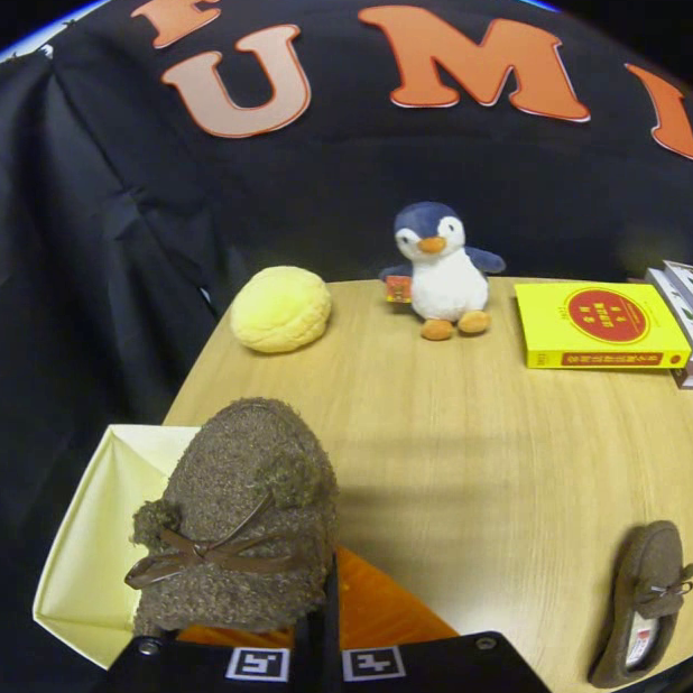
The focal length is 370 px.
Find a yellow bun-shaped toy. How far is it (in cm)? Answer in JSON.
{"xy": [282, 310], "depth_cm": 54.9}
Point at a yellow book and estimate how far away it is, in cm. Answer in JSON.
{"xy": [596, 323], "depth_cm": 41.4}
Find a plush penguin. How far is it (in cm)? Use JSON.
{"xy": [445, 270], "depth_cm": 48.5}
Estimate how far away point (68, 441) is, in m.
0.726
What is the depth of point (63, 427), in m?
0.714
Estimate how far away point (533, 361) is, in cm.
44.8
